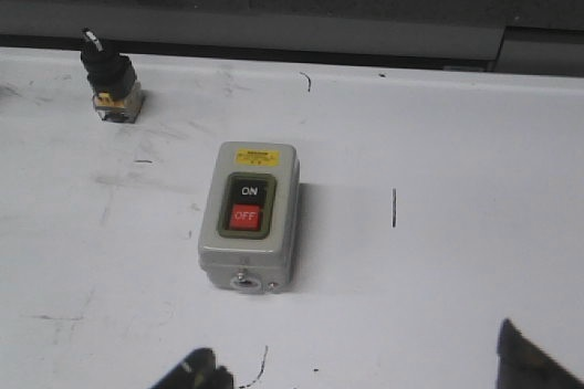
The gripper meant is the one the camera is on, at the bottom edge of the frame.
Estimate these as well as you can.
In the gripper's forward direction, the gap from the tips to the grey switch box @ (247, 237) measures 22.3cm.
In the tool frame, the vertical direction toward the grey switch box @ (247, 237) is down.
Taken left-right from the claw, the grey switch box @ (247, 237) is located 7.0cm left.
